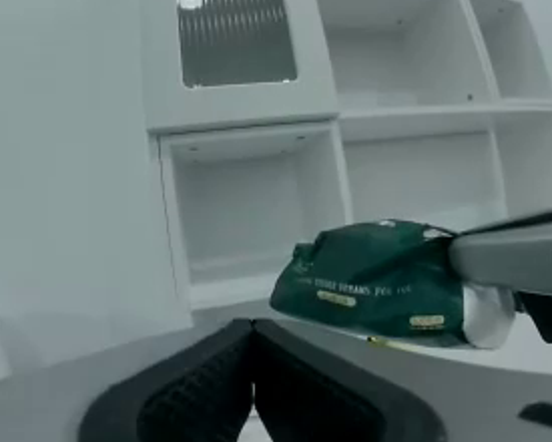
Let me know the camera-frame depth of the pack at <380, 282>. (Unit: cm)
The pack at <380, 282> sits about 18.3 cm away.
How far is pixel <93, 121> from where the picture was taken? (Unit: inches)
Roughly 23.9 in from the viewpoint.
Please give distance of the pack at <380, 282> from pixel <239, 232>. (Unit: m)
Around 0.521 m.
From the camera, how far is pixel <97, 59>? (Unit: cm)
59.5 cm or so.
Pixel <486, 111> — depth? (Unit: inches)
Estimated at 22.1 in.
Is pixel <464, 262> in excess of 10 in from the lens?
no
